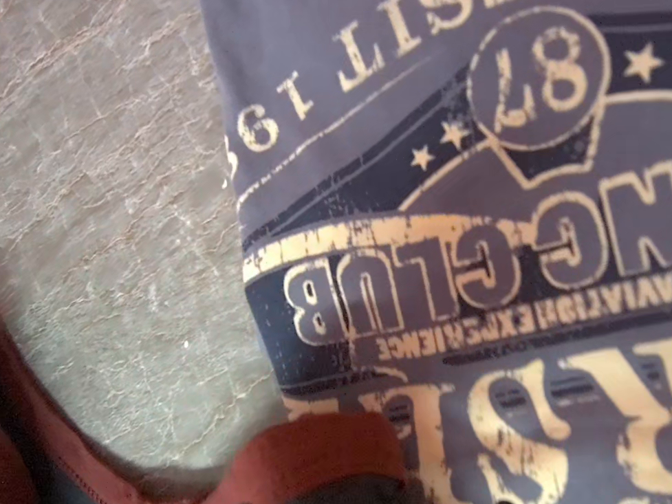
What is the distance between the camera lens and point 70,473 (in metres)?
0.20

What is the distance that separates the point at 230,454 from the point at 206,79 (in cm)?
14.4

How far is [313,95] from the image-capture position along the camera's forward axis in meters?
0.15

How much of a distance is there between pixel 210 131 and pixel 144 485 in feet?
0.45

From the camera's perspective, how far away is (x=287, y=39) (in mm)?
158

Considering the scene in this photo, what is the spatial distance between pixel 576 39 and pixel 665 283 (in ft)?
0.22

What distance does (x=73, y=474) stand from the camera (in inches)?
7.92

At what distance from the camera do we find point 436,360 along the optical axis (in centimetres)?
13.7

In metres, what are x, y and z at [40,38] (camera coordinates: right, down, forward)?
(-0.142, -0.096, 0.237)

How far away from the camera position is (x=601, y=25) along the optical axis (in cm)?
12.2

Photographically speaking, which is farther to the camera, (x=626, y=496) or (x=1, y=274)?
(x=1, y=274)

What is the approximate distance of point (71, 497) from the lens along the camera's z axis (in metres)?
0.20

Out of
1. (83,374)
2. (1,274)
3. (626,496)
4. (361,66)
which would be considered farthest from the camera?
(1,274)

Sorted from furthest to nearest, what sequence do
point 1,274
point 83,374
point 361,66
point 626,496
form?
point 1,274 > point 83,374 > point 361,66 > point 626,496

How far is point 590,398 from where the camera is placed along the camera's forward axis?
12.1cm

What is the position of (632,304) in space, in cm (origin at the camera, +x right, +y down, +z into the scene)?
(8.0, 1.3, 11.9)

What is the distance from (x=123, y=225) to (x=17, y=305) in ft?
0.22

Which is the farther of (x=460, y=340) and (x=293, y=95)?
(x=293, y=95)

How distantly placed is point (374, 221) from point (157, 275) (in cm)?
10.4

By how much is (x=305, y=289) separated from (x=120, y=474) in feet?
0.38

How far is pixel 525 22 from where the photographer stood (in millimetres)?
129

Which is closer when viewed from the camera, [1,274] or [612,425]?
[612,425]

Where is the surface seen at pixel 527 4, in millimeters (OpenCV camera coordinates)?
(54, -65, 129)
